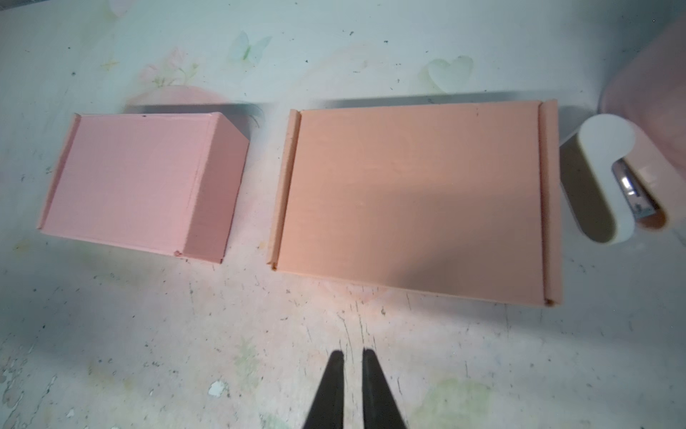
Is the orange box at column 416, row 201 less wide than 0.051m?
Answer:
no
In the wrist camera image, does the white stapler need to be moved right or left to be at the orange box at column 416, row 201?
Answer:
left
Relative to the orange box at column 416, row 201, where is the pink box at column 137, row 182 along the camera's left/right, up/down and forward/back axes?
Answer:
left by 0.201m, up by 0.018m and forward by 0.049m
